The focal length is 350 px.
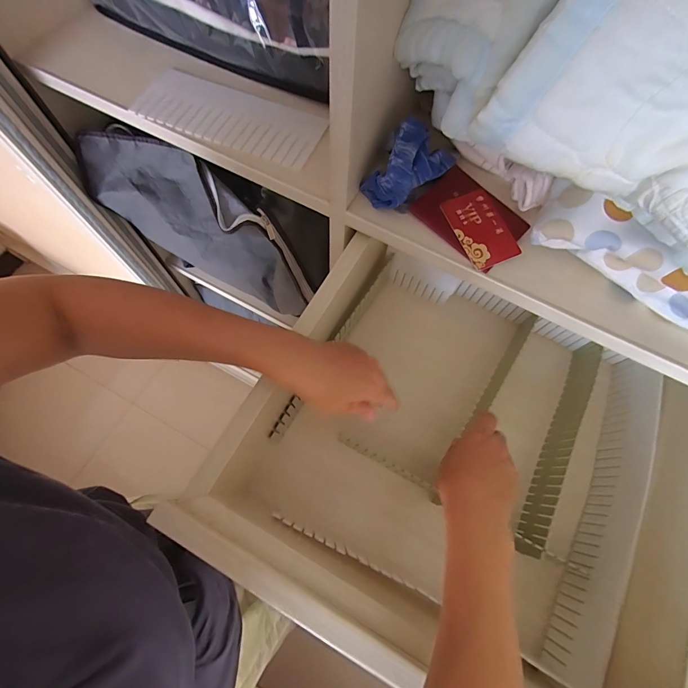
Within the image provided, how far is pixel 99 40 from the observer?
50.6cm

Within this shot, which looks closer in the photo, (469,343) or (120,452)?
(469,343)

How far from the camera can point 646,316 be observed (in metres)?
0.35

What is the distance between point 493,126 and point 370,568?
398mm

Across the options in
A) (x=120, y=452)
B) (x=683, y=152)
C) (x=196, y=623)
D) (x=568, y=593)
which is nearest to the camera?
(x=683, y=152)

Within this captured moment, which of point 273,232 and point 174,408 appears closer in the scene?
point 273,232

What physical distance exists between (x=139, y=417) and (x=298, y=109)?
1.29m

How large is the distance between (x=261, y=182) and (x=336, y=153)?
12.8 centimetres

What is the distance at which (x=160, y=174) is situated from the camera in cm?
57.5

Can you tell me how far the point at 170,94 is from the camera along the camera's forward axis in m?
0.43

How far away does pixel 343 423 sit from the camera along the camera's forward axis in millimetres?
499

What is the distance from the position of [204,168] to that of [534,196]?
17.98 inches

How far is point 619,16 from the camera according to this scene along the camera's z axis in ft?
0.58

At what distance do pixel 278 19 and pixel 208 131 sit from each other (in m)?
0.14

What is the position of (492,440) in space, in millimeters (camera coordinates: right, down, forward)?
(148, 96, 348)

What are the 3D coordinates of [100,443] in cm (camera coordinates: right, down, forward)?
(-90.6, 37.2, 129.9)

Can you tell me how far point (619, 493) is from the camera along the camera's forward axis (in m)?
0.42

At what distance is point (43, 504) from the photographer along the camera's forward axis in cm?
24.8

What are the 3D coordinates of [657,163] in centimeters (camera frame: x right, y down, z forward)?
(19.0, -10.9, 21.1)

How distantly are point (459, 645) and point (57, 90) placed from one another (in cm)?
71.9

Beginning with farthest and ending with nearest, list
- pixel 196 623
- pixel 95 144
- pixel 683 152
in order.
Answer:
pixel 95 144 → pixel 196 623 → pixel 683 152

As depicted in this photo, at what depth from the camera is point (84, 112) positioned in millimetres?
495

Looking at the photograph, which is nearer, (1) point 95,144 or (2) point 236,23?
(2) point 236,23
